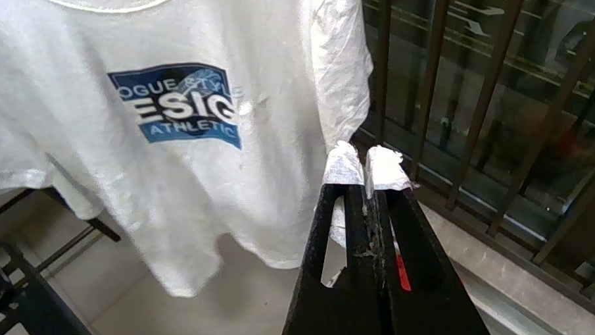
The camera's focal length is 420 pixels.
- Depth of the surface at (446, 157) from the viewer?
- The camera sees the surface at (446, 157) at a depth of 1106mm.
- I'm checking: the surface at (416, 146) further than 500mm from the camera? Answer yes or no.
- yes
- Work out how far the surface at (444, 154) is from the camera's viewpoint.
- Measured from the camera, the surface at (444, 154) is 1106mm away.
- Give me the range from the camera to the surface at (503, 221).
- The distance between the lens and the surface at (503, 221) is 1079mm.
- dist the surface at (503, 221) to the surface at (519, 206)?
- The segment joining the surface at (503, 221) and the surface at (519, 206) has a length of 74mm.
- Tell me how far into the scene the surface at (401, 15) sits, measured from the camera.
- The surface at (401, 15) sits 891mm from the camera.
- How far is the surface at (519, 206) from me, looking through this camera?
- The surface at (519, 206) sits 1021mm from the camera.
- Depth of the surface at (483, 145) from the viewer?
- The camera sees the surface at (483, 145) at a depth of 976mm.
